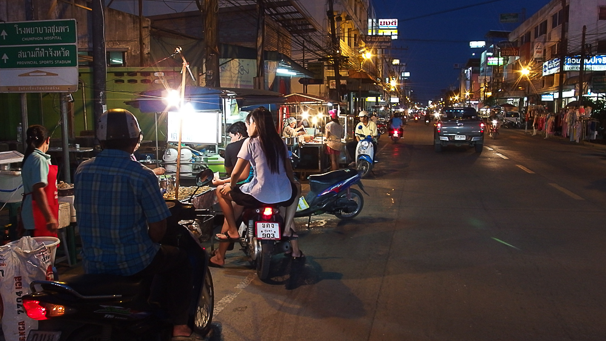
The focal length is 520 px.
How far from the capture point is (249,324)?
4.59 metres

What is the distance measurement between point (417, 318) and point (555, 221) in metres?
5.14

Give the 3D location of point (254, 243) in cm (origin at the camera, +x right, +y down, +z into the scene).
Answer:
(-52, 80, 568)

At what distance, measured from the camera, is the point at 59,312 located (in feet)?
9.22

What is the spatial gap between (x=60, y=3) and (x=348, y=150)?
10194 millimetres

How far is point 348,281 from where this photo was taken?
5.72m

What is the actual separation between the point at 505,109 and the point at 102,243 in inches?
2411

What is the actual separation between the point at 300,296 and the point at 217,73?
412 inches

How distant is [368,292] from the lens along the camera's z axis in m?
5.36

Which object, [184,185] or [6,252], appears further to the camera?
[184,185]

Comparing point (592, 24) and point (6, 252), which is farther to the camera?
point (592, 24)

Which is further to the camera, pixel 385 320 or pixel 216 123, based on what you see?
pixel 216 123

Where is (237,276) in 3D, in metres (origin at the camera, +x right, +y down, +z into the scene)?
(-0.74, 1.20, 5.91)

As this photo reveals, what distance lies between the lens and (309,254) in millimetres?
6844

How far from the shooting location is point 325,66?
3728 cm

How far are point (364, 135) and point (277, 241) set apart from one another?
10412 millimetres

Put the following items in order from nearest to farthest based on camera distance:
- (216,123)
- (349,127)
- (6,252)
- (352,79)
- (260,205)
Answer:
(6,252) → (260,205) → (216,123) → (349,127) → (352,79)

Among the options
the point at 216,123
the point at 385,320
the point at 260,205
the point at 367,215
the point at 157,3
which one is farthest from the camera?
the point at 157,3

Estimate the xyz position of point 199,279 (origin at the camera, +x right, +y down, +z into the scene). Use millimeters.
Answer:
(-724, 764, 3670)

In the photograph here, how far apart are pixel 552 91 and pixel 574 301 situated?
170 feet

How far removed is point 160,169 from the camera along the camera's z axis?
6.64 meters

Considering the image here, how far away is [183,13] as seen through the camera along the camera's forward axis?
24500 millimetres

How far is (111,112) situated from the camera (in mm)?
3236
